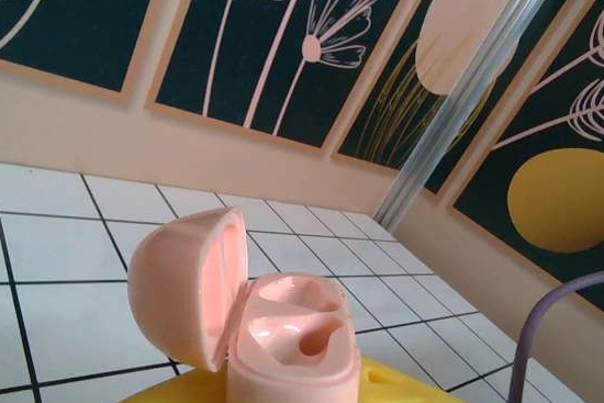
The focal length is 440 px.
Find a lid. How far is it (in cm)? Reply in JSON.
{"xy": [183, 289], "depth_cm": 6.6}
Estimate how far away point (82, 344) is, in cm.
32.2
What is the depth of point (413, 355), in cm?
52.3
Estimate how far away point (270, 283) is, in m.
0.091
